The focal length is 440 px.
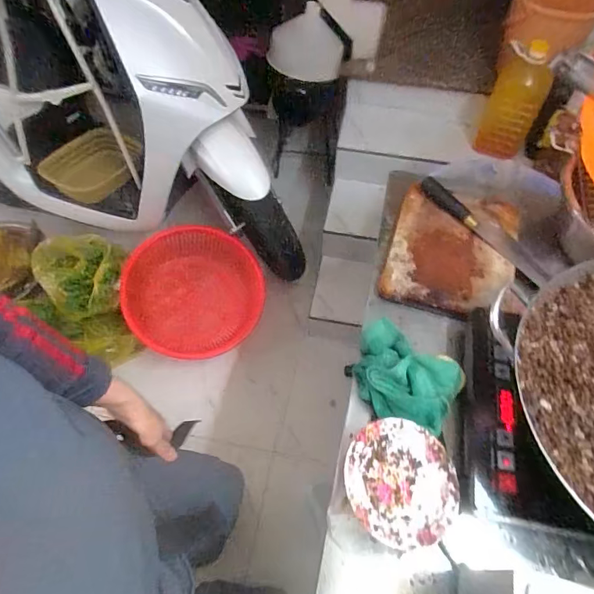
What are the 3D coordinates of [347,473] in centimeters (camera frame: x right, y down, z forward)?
(6.1, 21.4, 54.2)

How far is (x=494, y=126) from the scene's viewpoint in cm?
125.5

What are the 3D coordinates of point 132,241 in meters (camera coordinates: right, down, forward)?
(-0.552, -0.188, 1.481)

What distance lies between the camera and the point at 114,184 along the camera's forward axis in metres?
1.298

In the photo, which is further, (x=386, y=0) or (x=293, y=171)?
(x=293, y=171)

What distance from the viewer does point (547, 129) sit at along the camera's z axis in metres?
1.169

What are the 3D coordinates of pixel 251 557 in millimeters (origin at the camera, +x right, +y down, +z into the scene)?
(-115, 656, 1141)

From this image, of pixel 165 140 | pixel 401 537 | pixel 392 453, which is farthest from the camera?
pixel 165 140

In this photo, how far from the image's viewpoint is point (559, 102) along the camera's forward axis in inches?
44.88

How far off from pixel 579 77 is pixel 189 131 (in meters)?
0.891

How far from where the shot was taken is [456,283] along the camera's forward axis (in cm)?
70.6

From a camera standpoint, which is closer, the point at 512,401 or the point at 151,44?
the point at 512,401

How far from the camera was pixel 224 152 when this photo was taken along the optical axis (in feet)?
3.833

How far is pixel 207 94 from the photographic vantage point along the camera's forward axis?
1051 mm

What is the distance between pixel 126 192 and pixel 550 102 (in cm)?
120.9

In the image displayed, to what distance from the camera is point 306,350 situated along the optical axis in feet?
4.542

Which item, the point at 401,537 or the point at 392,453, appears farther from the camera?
the point at 392,453

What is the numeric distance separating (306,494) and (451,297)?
0.777 m

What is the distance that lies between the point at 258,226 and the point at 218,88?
1.317ft

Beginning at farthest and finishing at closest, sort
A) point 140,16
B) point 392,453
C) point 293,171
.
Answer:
point 293,171 > point 140,16 > point 392,453

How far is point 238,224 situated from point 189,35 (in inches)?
20.52

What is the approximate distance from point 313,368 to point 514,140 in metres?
0.897

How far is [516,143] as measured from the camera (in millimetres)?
1256
